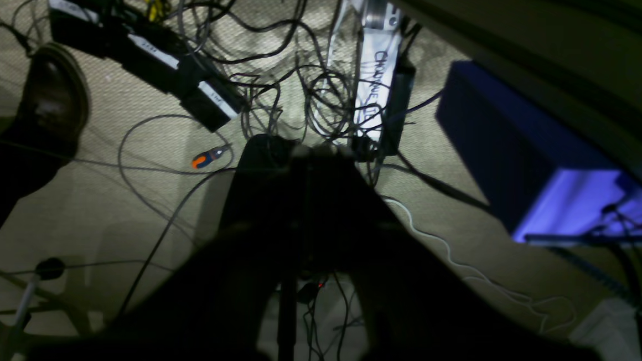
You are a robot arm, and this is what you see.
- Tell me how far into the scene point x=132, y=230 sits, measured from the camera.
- 78.1 centimeters
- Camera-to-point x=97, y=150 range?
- 64.7 centimeters
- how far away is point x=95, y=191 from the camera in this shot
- 70.8 centimeters
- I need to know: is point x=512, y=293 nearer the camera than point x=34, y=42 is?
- No
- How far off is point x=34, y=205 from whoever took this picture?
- 73.6 centimeters
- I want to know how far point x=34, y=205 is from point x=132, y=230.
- 23.3 centimeters
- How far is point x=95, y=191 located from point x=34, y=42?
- 33.0 centimeters
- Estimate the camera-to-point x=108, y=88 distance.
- 56.7 centimeters
